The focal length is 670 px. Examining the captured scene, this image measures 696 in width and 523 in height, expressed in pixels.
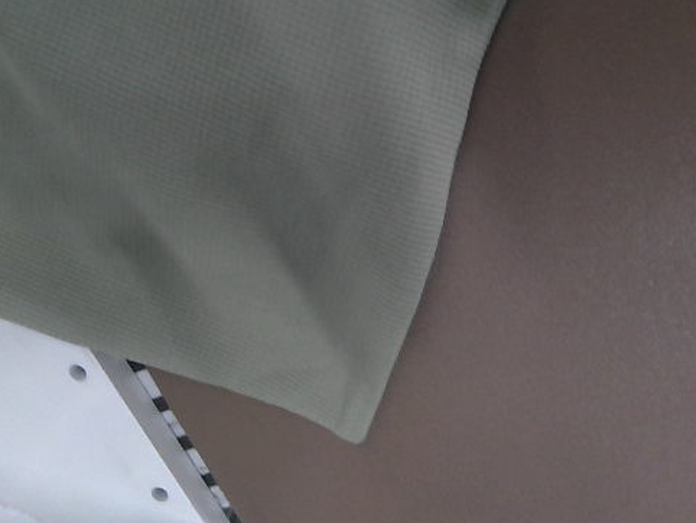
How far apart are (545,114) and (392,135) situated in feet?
0.150

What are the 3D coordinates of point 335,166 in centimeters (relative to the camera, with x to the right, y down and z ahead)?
(-0.4, -2.9, 20.3)

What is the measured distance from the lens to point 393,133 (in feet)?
0.653

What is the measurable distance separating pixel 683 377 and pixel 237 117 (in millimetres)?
170

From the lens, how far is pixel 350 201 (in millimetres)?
209

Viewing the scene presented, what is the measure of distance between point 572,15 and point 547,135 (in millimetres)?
34

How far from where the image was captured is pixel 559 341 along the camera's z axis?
231 millimetres

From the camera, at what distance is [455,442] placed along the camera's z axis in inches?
9.97

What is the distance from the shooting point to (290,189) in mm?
207

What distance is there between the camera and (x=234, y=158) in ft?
0.654

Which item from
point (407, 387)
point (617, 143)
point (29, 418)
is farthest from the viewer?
point (29, 418)

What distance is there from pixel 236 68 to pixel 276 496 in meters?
0.175

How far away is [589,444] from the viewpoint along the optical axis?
24.6 centimetres

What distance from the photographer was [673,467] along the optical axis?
24.5cm

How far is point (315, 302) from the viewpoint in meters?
0.228

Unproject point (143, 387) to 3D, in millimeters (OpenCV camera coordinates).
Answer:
(-81, 50, 260)

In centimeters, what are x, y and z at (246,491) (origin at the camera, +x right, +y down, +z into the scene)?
(-4.2, 9.5, 27.5)

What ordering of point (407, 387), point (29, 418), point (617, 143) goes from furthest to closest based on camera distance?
1. point (29, 418)
2. point (407, 387)
3. point (617, 143)

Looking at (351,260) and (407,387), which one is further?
(407,387)

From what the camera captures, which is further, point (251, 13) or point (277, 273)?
point (277, 273)

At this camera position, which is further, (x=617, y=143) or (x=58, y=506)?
(x=58, y=506)

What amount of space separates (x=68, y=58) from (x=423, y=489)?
199 millimetres

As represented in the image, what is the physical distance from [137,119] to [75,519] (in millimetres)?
191
